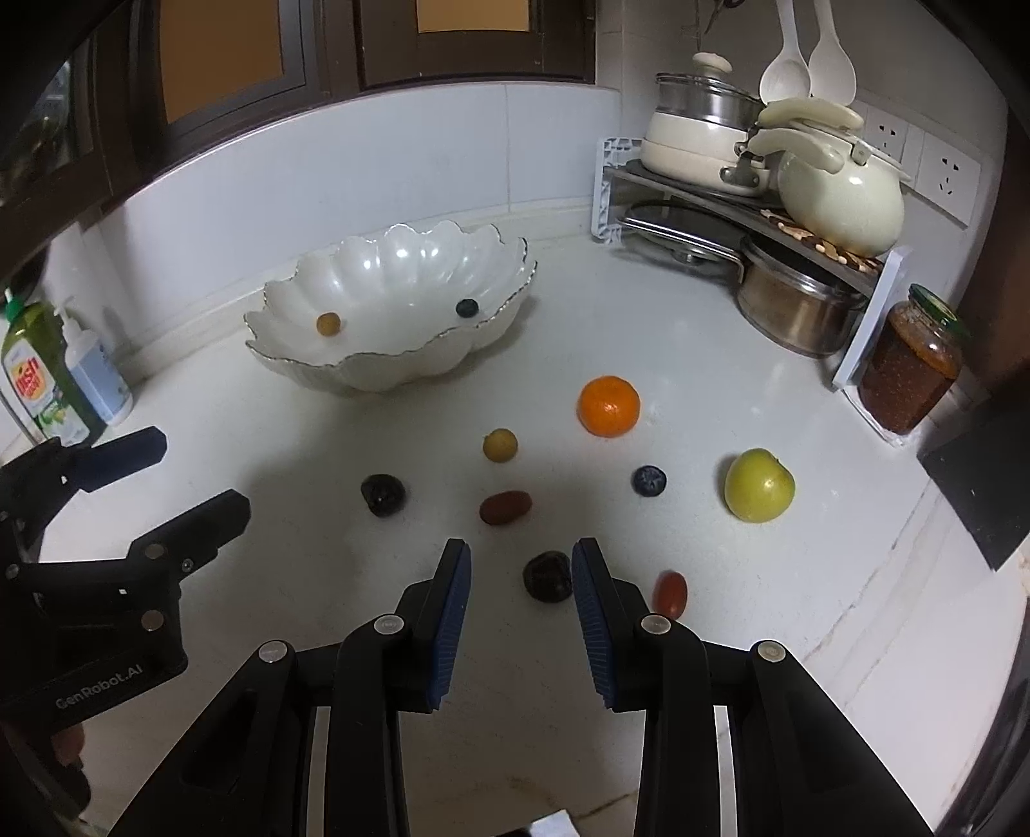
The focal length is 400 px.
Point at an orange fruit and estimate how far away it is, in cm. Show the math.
Location: (609, 402)
Opposite edges: (578, 400), (639, 412)
Size in pixels = √((639 - 578)² + (412 - 400)²) = 62 px
Physical size ≈ 4.3 cm
Depth = focal length · physical size / size in pixels = 400 · 4.3 / 62 = 27.7 cm
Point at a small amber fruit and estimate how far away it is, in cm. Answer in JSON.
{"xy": [499, 445], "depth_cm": 25.9}
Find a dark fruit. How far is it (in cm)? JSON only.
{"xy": [545, 577], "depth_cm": 19.6}
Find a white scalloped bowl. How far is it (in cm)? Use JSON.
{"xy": [394, 289], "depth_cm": 42.1}
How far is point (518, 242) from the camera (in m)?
0.361
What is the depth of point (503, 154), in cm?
42.7
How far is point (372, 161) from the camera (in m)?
0.367
